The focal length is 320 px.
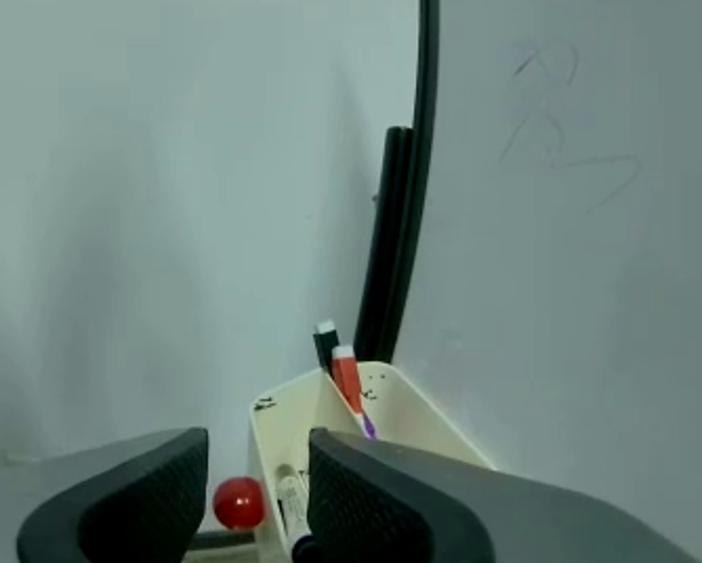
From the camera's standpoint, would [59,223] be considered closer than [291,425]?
No

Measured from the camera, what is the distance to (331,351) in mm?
213

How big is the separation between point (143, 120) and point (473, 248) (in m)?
0.561

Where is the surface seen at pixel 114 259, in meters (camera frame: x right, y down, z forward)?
(-0.429, -0.040, 0.474)

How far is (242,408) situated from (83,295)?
0.444 meters

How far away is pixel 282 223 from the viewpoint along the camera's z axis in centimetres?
61.6

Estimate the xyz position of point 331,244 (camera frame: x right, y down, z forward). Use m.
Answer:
(-0.041, -0.078, 0.680)

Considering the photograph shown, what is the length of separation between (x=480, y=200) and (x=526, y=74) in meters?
0.068

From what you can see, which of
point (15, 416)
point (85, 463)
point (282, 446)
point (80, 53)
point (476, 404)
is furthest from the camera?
point (15, 416)

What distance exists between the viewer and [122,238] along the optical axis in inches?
18.60

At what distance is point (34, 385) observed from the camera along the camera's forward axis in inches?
17.35

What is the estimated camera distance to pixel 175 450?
0.081 metres

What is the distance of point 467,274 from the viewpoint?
0.182 m

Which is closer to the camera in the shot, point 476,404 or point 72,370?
point 476,404

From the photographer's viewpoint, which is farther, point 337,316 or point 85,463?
point 337,316

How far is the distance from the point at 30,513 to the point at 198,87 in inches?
24.61

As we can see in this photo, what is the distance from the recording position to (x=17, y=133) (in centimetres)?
32.4

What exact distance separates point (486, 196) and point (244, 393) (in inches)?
26.64

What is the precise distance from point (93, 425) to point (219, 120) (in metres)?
0.722

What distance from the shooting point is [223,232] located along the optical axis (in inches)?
22.19

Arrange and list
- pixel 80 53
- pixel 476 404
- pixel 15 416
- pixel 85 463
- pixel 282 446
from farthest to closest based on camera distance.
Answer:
pixel 15 416
pixel 80 53
pixel 282 446
pixel 476 404
pixel 85 463

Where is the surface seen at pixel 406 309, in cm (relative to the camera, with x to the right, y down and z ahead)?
(4.0, 2.0, 23.1)

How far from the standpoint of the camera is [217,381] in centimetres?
64.3
